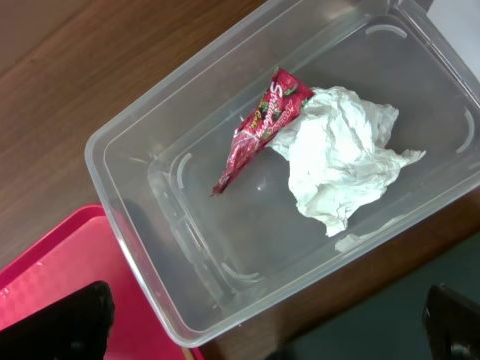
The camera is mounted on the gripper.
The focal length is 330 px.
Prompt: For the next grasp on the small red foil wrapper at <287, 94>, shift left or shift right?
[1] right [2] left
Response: 1

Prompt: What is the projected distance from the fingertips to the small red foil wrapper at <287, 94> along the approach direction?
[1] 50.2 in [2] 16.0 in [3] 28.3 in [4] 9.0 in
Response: 4

